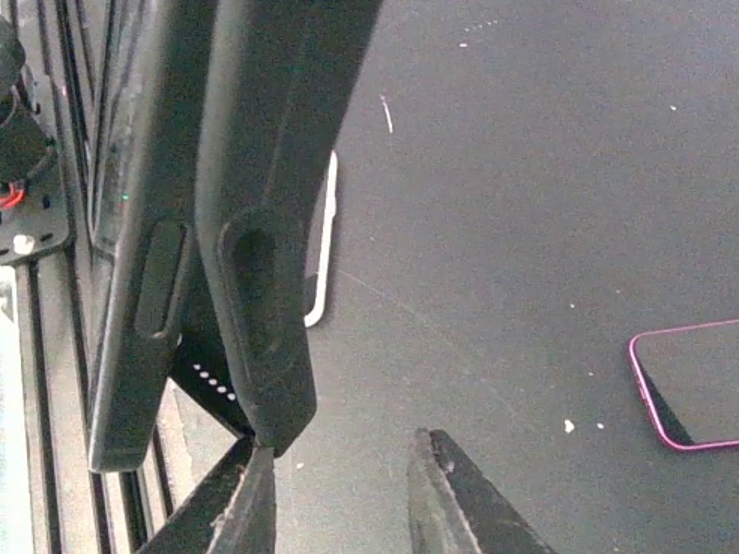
Input: How far is the spot at 373,427 away from the spot at 642,230? (in cm) Round it.
Output: 23 cm
Input: Can you estimate how far the spot at 50,216 is from the spot at 727,177? (in cm) Round it.
Output: That's roughly 51 cm.
Input: What is the depth value of the spot at 727,177? (in cm) Round it.
Output: I'd estimate 43 cm.
Input: Depth estimate for the spot at 469,370, please. (in cm) Round it.
Output: I'd say 38 cm.
Input: What's the camera-distance offset of the spot at 50,216 beyond the spot at 373,427? (in cm) Round it.
Output: That's about 8 cm.
Input: Between the spot at 723,467 and the spot at 59,332, how much farther out is the latter? (in cm) Round it.
Output: The gap is 6 cm.
Input: Determine the distance from the spot at 469,370 to the spot at 723,467. (in cm) Round it.
Output: Close to 15 cm.
